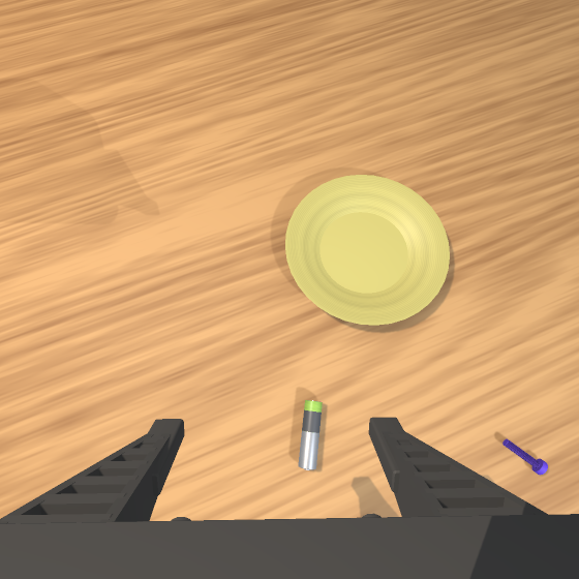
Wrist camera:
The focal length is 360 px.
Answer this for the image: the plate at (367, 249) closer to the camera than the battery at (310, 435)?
No

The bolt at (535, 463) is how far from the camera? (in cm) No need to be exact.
28

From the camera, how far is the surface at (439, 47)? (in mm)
425

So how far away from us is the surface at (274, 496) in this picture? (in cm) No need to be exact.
28

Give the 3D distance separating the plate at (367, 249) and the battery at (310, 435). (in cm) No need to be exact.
17

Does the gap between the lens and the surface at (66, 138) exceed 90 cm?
No

